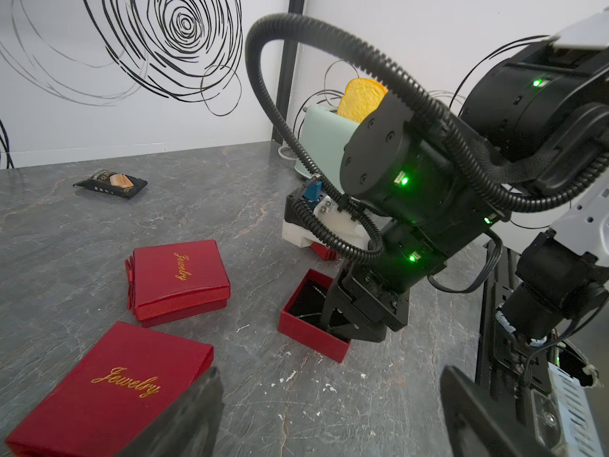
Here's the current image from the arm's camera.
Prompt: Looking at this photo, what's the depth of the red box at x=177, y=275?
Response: 27.3 centimetres

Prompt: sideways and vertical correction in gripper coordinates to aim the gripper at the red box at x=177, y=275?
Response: left 16.4 centimetres; down 7.5 centimetres

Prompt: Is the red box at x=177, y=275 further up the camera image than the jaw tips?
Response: yes

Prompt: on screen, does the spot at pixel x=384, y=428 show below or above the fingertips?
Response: below

